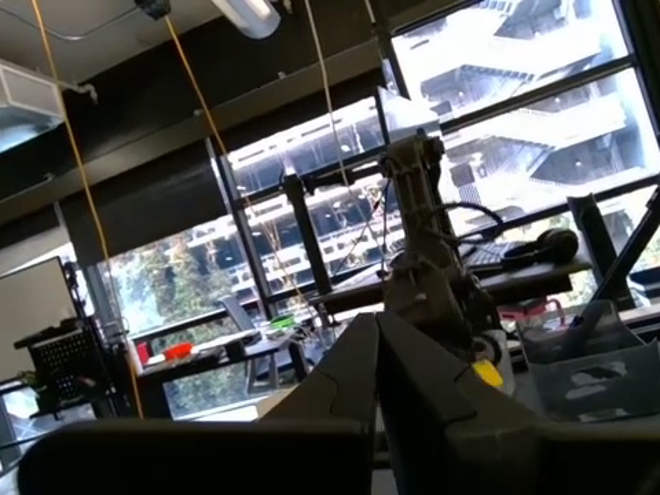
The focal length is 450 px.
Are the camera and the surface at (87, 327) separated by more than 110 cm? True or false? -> true
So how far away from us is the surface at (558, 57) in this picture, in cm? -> approximately 296.4 cm
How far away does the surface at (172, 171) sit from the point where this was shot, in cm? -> approximately 345.0 cm
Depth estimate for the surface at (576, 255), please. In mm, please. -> approximately 1105 mm
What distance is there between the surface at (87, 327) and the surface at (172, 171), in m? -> approximately 1.590 m
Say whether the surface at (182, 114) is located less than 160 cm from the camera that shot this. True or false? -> false
